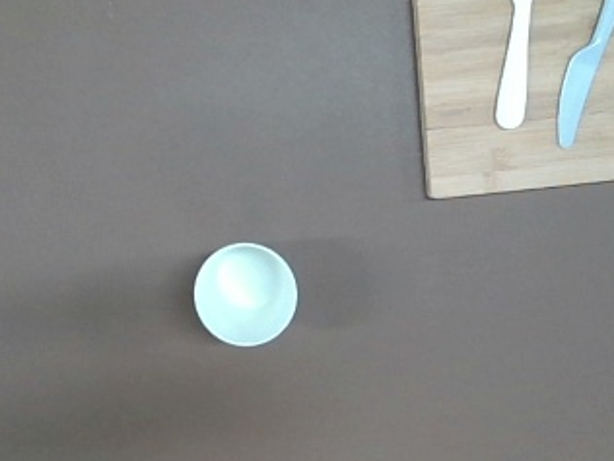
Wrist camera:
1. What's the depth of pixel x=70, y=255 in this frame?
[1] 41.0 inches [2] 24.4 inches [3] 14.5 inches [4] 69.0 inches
2
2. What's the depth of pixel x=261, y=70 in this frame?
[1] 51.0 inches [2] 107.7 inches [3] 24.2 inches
3
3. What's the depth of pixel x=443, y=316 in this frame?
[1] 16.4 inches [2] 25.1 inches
2
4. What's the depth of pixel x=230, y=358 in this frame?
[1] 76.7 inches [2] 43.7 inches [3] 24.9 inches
3
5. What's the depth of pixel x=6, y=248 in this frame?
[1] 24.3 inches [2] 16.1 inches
1
